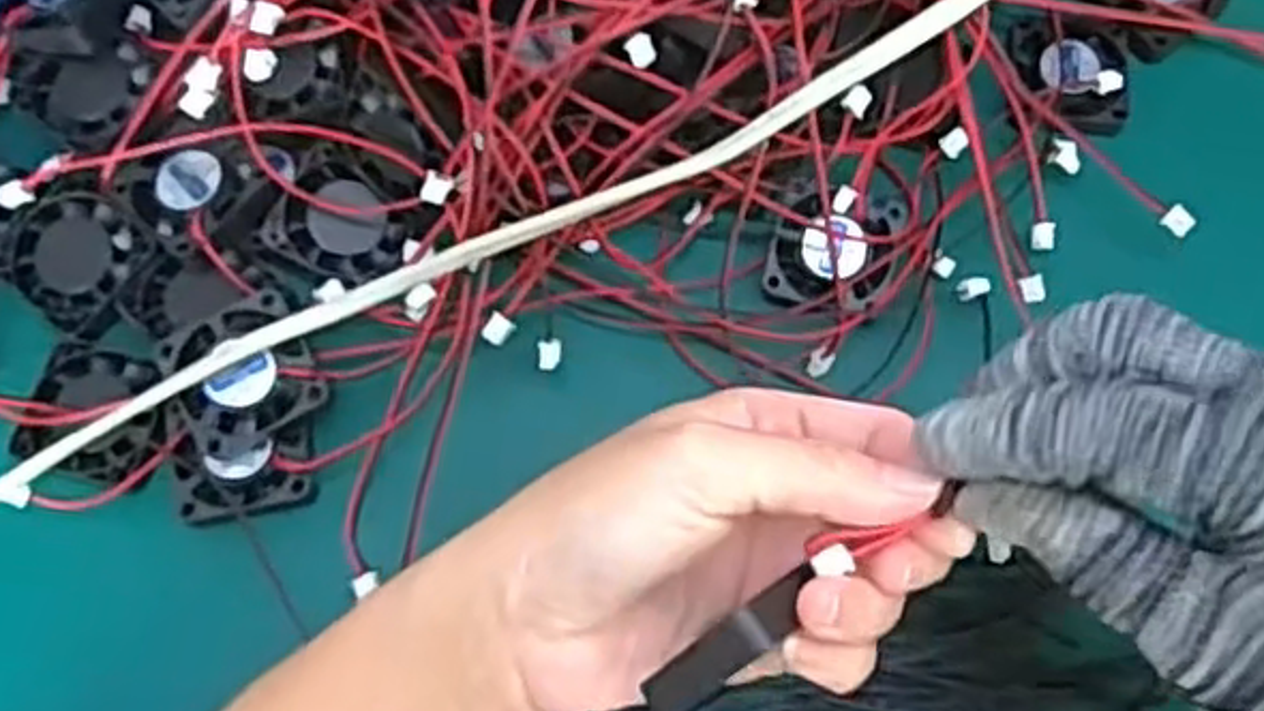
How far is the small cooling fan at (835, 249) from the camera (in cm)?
41.9
